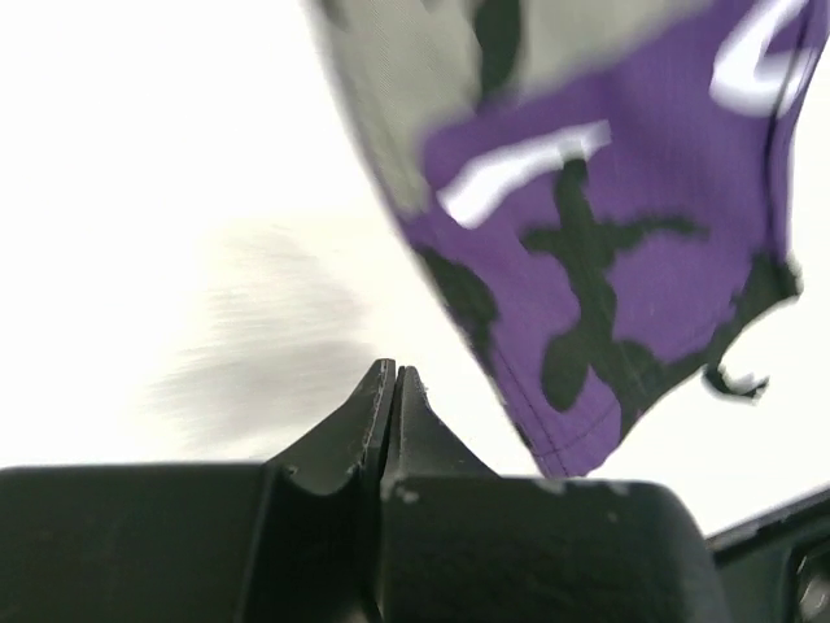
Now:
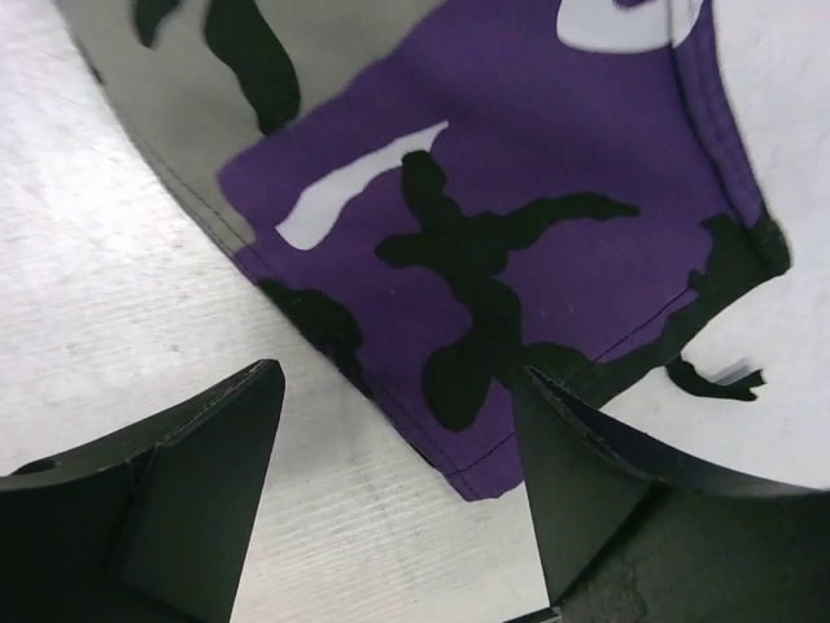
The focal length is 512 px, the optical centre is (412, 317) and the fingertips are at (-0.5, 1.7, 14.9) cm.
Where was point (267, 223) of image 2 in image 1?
[444, 196]
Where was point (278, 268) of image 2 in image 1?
[441, 239]
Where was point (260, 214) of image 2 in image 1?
[441, 187]
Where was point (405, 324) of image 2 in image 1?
[530, 308]
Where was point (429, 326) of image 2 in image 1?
[549, 312]
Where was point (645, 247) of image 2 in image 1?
[708, 264]
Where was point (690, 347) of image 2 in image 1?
[728, 353]
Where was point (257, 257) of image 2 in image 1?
[426, 225]
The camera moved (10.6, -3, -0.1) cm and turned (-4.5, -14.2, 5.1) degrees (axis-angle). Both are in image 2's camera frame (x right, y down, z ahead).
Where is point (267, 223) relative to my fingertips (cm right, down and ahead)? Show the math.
Match in image 1: (444, 196)
Lens distortion: small
Without the rotation = (444, 196) rotated by (4.5, 14.2, -5.1) degrees = (565, 137)
Disparity in x = 565 − 267 = 298 px
Pixels from centre = 565 − 412 = 153 px
Depth = (focal length × move right − pixels from centre × move ahead) / disparity = (512 × 10.6 − 153 × (-0.1)) / 298 = (5427.2 − (-15.3)) / 298 = 5442.5 / 298 = 18.3 cm
Right of the camera = (x − centre x) × depth / focal length = (267 − 412) × 18.3 / 512 = -5.2 cm
Down from the camera = (y − centre y) × depth / focal length = (223 − 317) × 18.3 / 512 = -3.4 cm
Offset = (right, down, depth) − fingertips = (-5.2, -3.4, 18.3) − (-0.5, 1.7, 14.9) = (-4.7, -5.1, 3.4) cm
Between the fingers? no
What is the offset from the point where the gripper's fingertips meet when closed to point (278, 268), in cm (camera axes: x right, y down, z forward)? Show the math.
Match in image 1: (441, 239)
Lens distortion: small
Without the rotation = (441, 239) rotated by (4.5, 14.2, -5.1) degrees = (565, 184)
Disparity in x = 565 − 278 = 287 px
Pixels from centre = 565 − 412 = 153 px
Depth = (focal length × move right − pixels from centre × move ahead) / disparity = (512 × 10.6 − 153 × (-0.1)) / 287 = (5427.2 − (-15.3)) / 287 = 5442.5 / 287 = 19.0 cm
Right of the camera = (x − centre x) × depth / focal length = (278 − 412) × 19.0 / 512 = -5.0 cm
Down from the camera = (y − centre y) × depth / focal length = (268 − 317) × 19.0 / 512 = -1.8 cm
Offset = (right, down, depth) − fingertips = (-5.0, -1.8, 19.0) − (-0.5, 1.7, 14.9) = (-4.5, -3.5, 4.1) cm
Between the fingers? no
